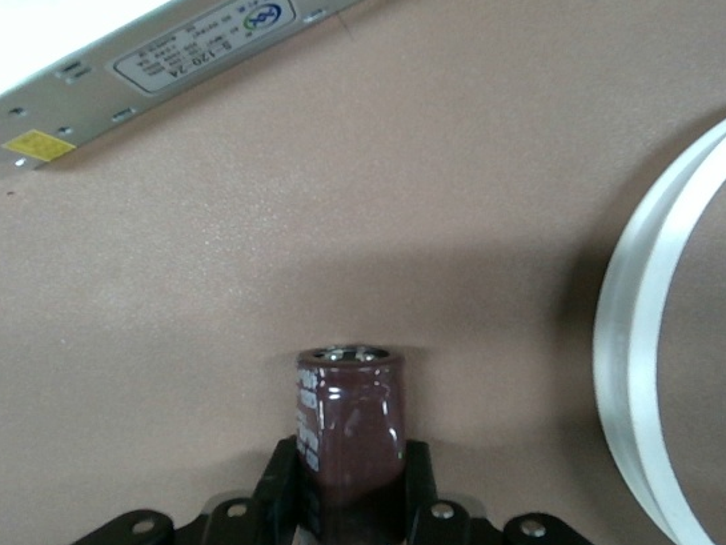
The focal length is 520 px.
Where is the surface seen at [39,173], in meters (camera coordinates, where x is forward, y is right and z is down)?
(0.162, -0.099, -0.030)

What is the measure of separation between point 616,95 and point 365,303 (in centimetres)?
9.7

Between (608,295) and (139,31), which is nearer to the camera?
(139,31)

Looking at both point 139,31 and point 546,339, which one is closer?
point 139,31

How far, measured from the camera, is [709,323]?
151mm

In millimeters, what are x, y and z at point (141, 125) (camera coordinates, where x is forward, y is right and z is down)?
(160, -67, -44)

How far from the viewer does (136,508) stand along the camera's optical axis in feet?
0.531

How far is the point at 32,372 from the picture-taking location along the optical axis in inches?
6.42

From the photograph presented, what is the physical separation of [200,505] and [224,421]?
2.8 centimetres

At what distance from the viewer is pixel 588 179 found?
0.499 ft

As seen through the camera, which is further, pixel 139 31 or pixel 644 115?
pixel 644 115

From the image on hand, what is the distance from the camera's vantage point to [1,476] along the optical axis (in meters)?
0.164

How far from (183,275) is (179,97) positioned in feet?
0.175

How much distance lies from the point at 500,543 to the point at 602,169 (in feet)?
0.354

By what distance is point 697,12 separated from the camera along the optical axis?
0.150 m

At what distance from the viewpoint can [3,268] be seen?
0.535 ft

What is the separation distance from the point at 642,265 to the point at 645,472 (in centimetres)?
5.3

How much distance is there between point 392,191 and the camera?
156 mm

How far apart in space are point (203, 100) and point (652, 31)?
0.135 meters

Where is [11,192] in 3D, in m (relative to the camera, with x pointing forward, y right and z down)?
(0.162, -0.108, -0.024)

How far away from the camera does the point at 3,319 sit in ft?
0.536
